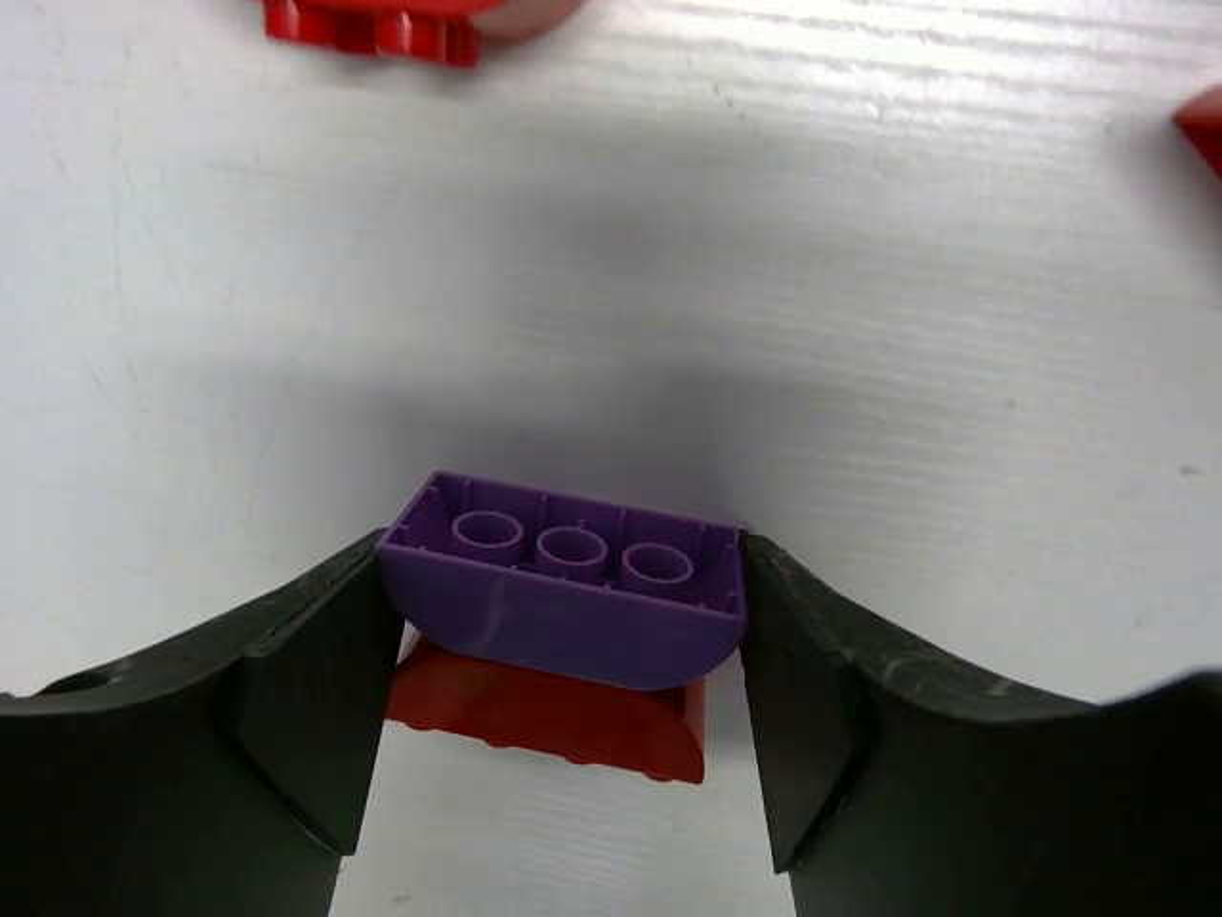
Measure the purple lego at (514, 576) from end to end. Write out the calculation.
Real size ≈ 6.3 cm
Edges: (376, 550), (746, 620)
Apparent size = √((746 - 376)² + (620 - 550)²) = 377 px
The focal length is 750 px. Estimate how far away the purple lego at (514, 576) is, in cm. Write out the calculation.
Distance = focal length · real size / apparent size = 750 · 6.3 / 377 = 12.5 cm
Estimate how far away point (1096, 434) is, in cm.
13.3
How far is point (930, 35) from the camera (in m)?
0.11
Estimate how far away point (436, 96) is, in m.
0.12
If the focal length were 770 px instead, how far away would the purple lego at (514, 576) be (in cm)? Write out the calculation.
Distance = focal length · real size / apparent size = 770 · 6.3 / 377 = 12.9 cm
